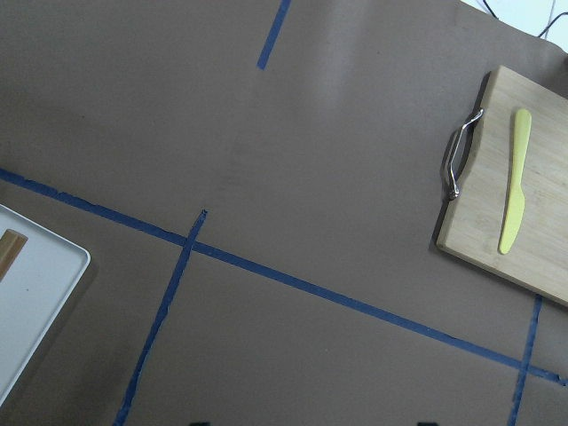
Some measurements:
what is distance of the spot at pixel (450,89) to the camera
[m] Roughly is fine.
0.50 m
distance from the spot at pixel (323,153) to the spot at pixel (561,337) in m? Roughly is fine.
0.35 m
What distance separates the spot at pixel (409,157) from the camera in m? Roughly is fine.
0.48 m
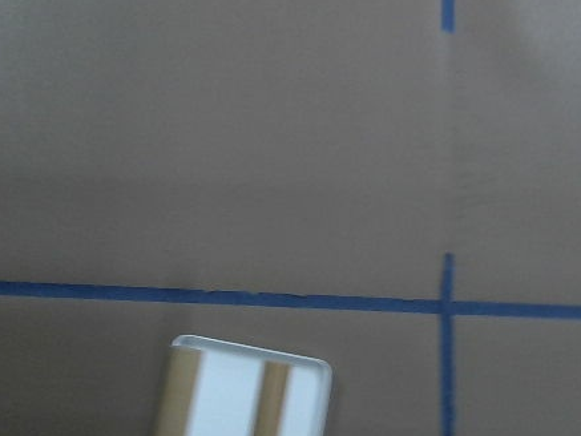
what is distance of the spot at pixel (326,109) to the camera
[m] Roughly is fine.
0.46 m
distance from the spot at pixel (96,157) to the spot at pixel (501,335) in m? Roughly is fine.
0.31 m
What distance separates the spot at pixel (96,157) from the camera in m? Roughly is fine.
0.46 m
